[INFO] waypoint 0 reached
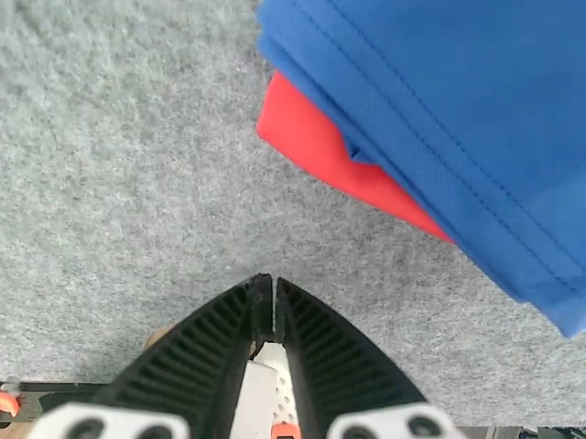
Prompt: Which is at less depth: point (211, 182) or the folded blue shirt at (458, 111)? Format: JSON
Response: {"result": "folded blue shirt at (458, 111)"}

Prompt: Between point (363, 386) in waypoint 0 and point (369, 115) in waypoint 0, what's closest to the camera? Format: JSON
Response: {"result": "point (363, 386) in waypoint 0"}

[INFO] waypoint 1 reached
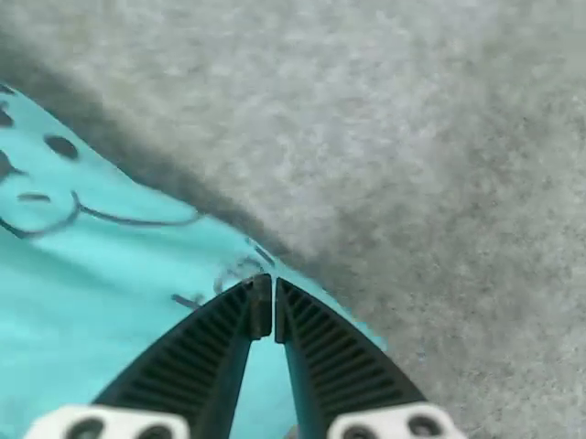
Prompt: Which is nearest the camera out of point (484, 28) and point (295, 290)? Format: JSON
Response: {"result": "point (295, 290)"}

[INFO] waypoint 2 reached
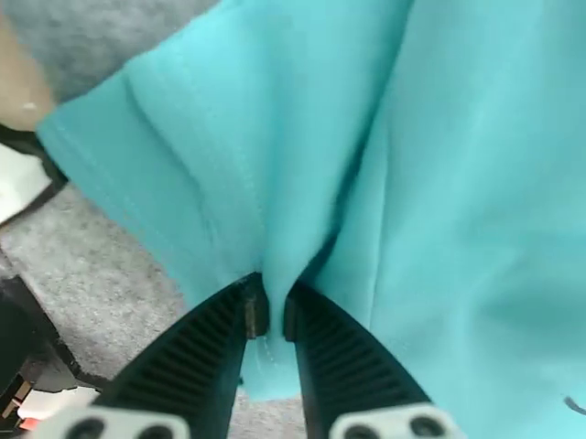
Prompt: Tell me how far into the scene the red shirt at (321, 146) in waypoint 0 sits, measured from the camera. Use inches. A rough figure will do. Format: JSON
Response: {"result_in": 6}

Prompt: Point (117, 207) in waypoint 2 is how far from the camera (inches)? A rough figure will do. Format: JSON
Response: {"result_in": 5}

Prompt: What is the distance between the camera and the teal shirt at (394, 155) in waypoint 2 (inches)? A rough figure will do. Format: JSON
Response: {"result_in": 4}

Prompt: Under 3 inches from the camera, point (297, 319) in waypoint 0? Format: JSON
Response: {"result": false}

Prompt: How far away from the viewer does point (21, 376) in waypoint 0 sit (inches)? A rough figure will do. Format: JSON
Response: {"result_in": 11}

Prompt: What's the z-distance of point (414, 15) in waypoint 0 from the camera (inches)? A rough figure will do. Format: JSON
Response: {"result_in": 4}

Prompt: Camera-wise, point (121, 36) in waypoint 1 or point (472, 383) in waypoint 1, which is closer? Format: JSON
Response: {"result": "point (121, 36) in waypoint 1"}

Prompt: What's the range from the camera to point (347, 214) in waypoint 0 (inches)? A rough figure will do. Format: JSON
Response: {"result_in": 8}

